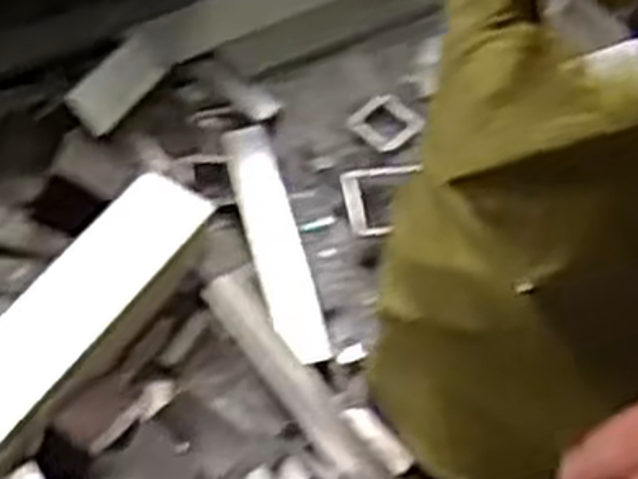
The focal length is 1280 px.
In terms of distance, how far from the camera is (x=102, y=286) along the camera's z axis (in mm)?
1541

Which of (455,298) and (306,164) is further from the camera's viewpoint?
(306,164)

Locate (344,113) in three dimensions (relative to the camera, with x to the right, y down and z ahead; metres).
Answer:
(0.037, -0.185, 1.887)

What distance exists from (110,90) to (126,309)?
15.95 inches

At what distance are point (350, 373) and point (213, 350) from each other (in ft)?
0.566

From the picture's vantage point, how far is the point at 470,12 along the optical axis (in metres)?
1.136

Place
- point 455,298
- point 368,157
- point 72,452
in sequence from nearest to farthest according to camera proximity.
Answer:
1. point 455,298
2. point 72,452
3. point 368,157

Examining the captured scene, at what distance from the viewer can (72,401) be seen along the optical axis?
4.719 feet

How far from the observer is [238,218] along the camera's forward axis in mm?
1700

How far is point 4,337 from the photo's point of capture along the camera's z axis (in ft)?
4.828

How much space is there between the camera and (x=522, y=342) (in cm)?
116.2

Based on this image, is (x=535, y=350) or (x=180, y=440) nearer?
(x=535, y=350)

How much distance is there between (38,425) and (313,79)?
2.486 feet

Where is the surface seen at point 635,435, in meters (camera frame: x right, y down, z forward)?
(0.119, 0.073, 0.503)

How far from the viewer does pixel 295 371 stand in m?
1.583

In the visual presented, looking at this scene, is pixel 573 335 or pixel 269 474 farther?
pixel 269 474

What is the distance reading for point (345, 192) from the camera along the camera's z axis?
1.727 meters

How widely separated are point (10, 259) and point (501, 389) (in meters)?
0.663

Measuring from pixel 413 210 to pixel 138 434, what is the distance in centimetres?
40.2

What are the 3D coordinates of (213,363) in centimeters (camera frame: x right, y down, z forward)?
(-13.1, 15.3, 160.6)

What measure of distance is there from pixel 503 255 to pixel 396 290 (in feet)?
0.754

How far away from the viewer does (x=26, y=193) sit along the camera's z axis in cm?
168.2

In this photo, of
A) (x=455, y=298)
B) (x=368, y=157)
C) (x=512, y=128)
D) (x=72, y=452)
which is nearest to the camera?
(x=512, y=128)
